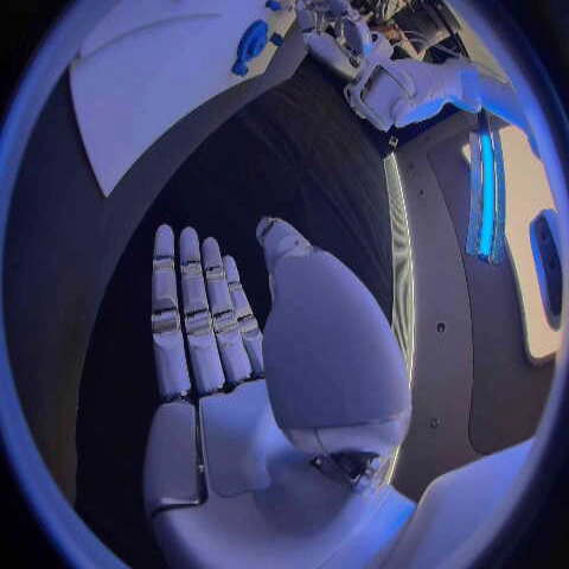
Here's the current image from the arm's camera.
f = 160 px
(1) Depth reading at point [170, 134]? (in cm)
Solution: 14.1
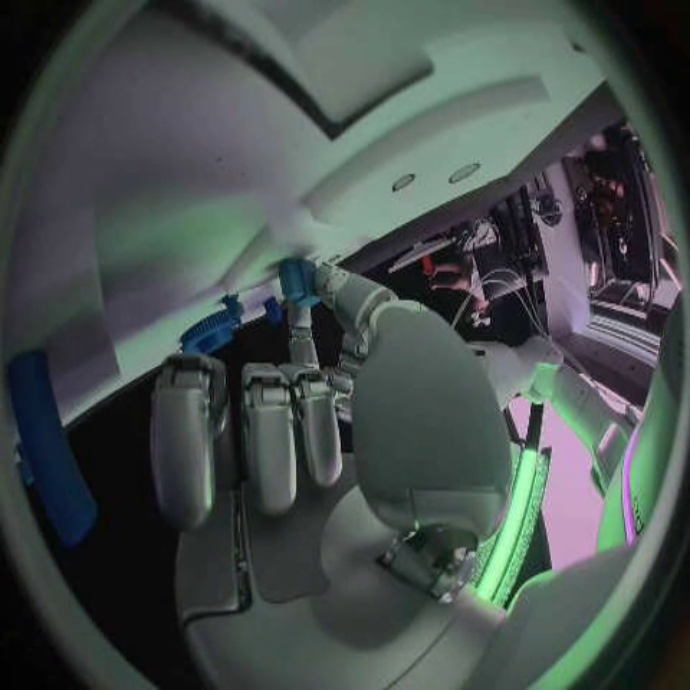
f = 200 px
(2) Depth reading at point [183, 341]? (in cm)
Solution: 14.6
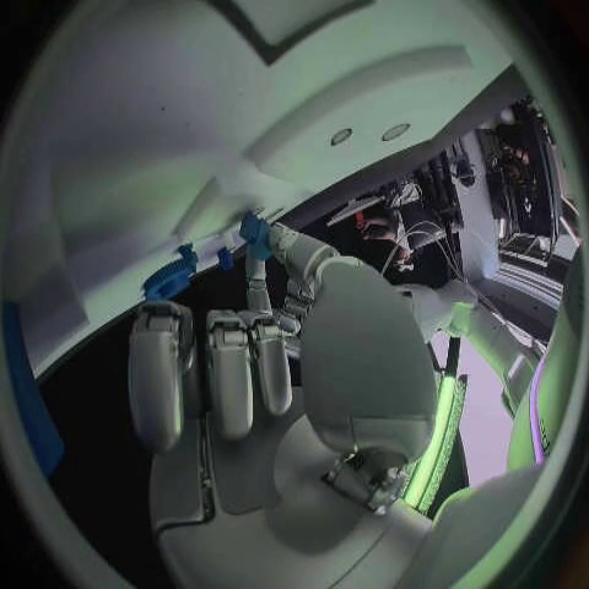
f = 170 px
(3) Depth reading at point [374, 138]? (in cm)
Solution: 8.3
